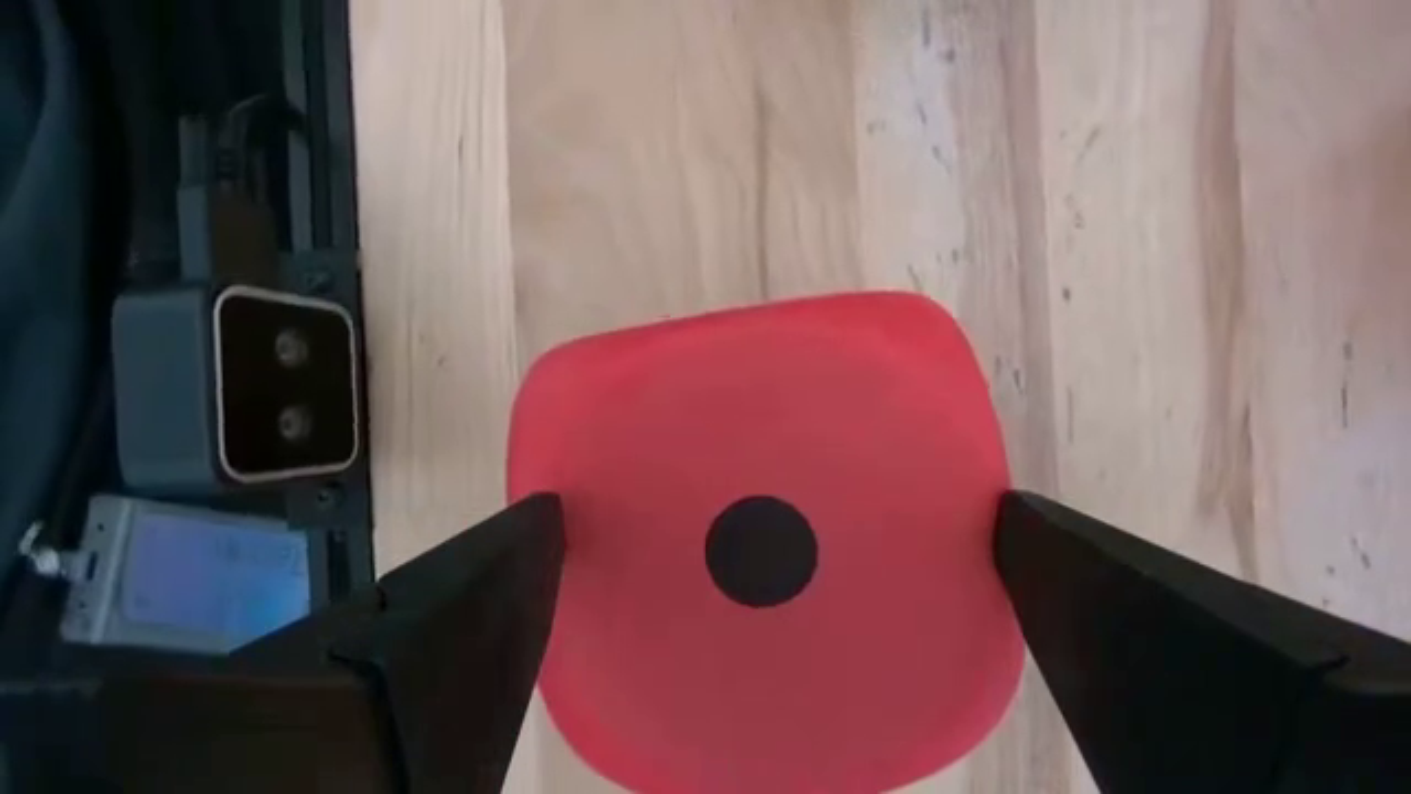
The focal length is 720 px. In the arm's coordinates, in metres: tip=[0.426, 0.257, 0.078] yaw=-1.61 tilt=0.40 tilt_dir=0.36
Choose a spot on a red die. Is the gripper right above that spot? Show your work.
Red die: pixel (761, 442)
Where the gripper would land: (783, 525)
Offset right in the picture ≈ -0.003 m
Offset up in the picture ≈ 0.013 m
Picture right, in the arm's axes = (cos(yaw), sin(yaw)) = (cos(-1.61), sin(-1.61)) = (-0.039, -0.999)
Picture up, in the arm's axes = (-sin(yaw), cos(yaw)) = (0.999, -0.039)
Move = offset right · picture right + offset up · picture up = -0.003 · (-0.039, -0.999) + 0.013 · (0.999, -0.039) = (0.013, 0.002) m
Target = tip + move = (0.426, 0.257) + (0.013, 0.002) = (0.439, 0.259) m
Distance to move = √(0.013² + 0.002²) = 0.013 m
Lined up (within 0.02 m)? 0.013 < 0.02, so yes
